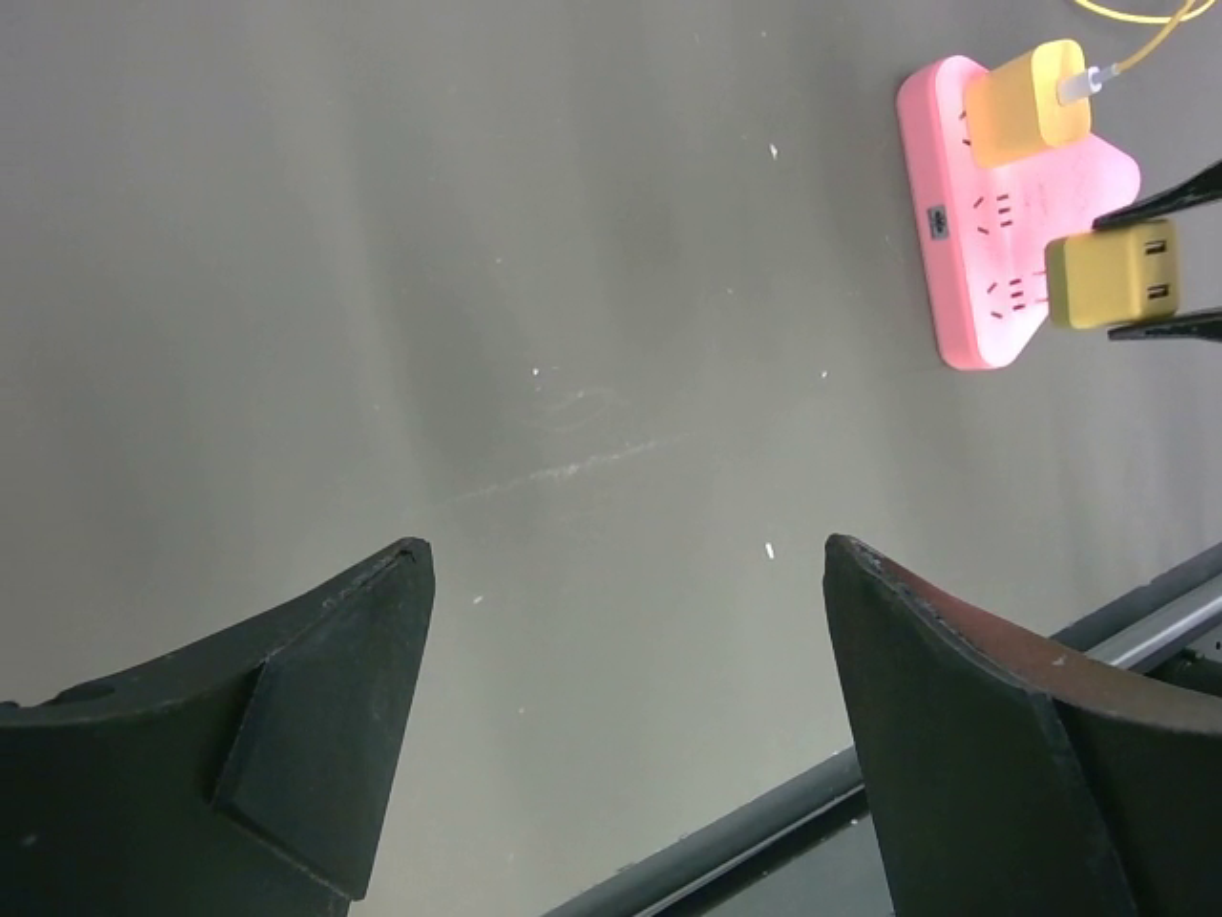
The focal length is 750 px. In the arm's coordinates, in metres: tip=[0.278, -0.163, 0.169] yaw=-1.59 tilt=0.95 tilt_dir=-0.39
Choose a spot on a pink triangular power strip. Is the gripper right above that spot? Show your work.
Pink triangular power strip: pixel (986, 220)
Going straight down, the gripper lands at: (448, 505)
Error right in the picture ~ 0.254 m
Error up in the picture ~ 0.134 m
Picture right, in the arm's axes = (cos(yaw), sin(yaw)) = (cos(-1.59), sin(-1.59)) = (-0.019, -1.000)
Picture up, in the arm's axes = (-sin(yaw), cos(yaw)) = (1.000, -0.019)
Move = error right * picture right + error up * picture up = 0.254 * (-0.019, -1.000) + 0.134 * (1.000, -0.019) = (0.129, -0.257) m
Target = tip + move = (0.278, -0.163) + (0.129, -0.257) = (0.407, -0.420) m
Distance to move = sqrt(0.129**2 + (-0.257)**2) = 0.288 m
Lined up (within 0.02 m)? 0.288 >= 0.02, so no
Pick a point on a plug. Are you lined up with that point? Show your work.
Plug: pixel (1110, 276)
Going straight down, the gripper lands at: (448, 505)
Error right in the picture ~ 0.252 m
Error up in the picture ~ 0.094 m
Picture right, in the arm's axes = (cos(yaw), sin(yaw)) = (cos(-1.59), sin(-1.59)) = (-0.019, -1.000)
Picture up, in the arm's axes = (-sin(yaw), cos(yaw)) = (1.000, -0.019)
Move = error right * picture right + error up * picture up = 0.252 * (-0.019, -1.000) + 0.094 * (1.000, -0.019) = (0.089, -0.254) m
Target = tip + move = (0.278, -0.163) + (0.089, -0.254) = (0.367, -0.417) m
Distance to move = sqrt(0.089**2 + (-0.254)**2) = 0.269 m
Lined up (within 0.02 m)? 0.269 >= 0.02, so no
